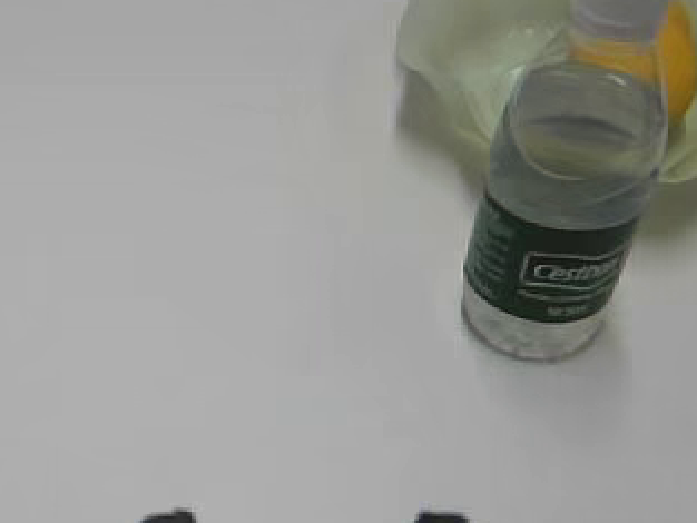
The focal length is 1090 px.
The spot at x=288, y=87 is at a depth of 0.593 meters.
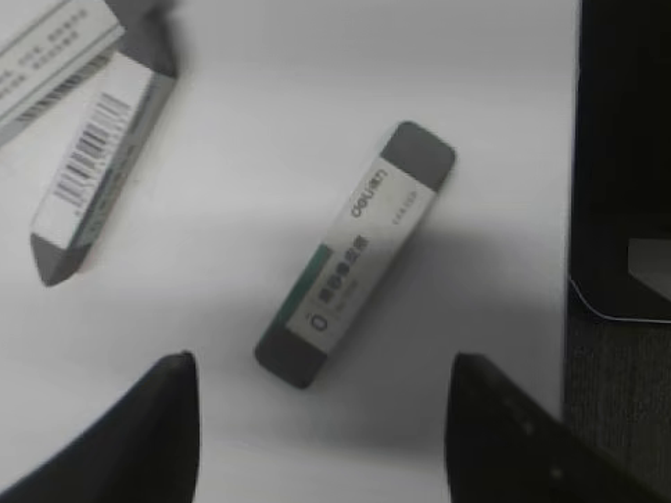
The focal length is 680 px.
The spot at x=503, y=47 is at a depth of 0.153 meters.
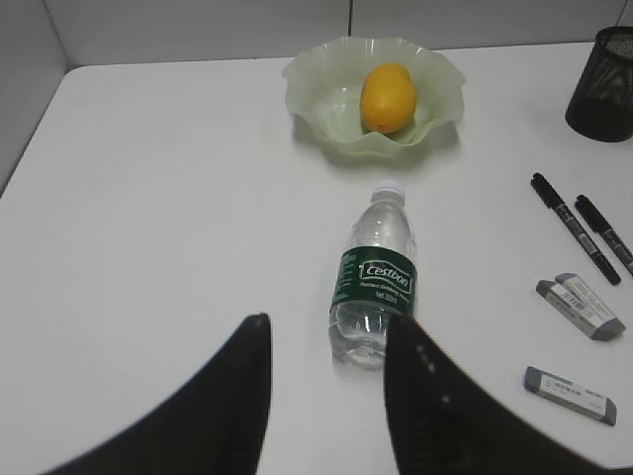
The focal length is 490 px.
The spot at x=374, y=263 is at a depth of 0.378 meters.
